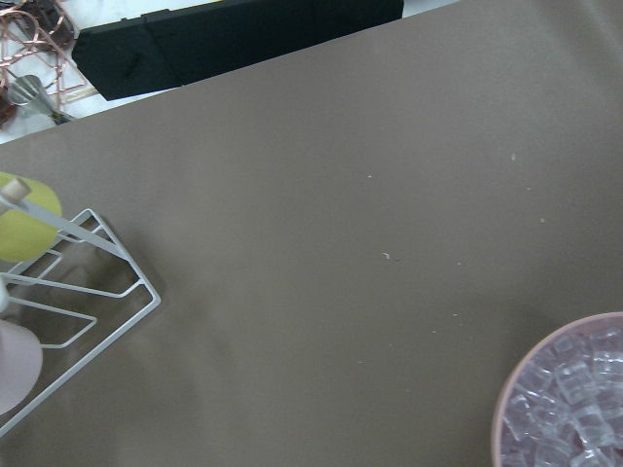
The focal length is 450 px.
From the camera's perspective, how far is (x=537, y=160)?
1.509 ft

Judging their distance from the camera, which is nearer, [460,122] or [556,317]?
[556,317]

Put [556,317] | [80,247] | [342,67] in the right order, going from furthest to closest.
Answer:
[342,67] > [80,247] > [556,317]

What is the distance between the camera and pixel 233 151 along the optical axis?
0.495 metres

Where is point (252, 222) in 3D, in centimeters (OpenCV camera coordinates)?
(-6.2, -1.4, 47.0)

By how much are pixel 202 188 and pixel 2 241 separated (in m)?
0.190

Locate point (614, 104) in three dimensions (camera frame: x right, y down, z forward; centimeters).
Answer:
(31.5, -13.7, 46.8)

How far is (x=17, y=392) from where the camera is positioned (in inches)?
13.62

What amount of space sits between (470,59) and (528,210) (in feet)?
0.596

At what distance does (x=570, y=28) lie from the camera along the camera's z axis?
0.497 m

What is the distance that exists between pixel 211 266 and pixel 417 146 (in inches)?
9.73

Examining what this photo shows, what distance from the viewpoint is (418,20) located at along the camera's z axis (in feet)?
1.704

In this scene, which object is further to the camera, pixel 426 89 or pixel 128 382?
pixel 426 89

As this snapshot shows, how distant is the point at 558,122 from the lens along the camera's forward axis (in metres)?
0.469

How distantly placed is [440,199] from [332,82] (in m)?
0.180

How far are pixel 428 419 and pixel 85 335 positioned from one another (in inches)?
13.35

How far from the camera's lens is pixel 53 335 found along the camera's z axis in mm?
453

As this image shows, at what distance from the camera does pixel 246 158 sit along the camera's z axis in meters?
0.491

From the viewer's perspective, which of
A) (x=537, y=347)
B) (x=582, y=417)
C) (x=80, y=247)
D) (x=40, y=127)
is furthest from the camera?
(x=40, y=127)

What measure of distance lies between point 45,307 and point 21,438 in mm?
155

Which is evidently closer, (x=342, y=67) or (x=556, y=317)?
(x=556, y=317)

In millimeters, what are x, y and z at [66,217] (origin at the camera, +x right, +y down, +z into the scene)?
(-266, -20, 491)

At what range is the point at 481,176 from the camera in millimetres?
461
